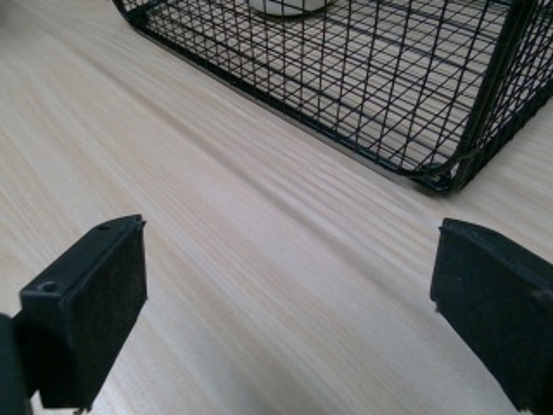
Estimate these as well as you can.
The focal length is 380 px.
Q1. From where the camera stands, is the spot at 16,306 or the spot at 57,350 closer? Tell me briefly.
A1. Going with the spot at 57,350.

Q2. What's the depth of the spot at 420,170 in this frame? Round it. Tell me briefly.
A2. It's 0.19 metres away.

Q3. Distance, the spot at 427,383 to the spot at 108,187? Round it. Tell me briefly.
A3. Around 0.18 metres.

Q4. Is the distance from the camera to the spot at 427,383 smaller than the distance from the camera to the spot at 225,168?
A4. yes

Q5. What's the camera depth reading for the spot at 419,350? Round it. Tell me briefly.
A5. Approximately 0.14 metres.

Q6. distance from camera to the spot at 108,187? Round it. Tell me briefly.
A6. 0.21 metres or so.

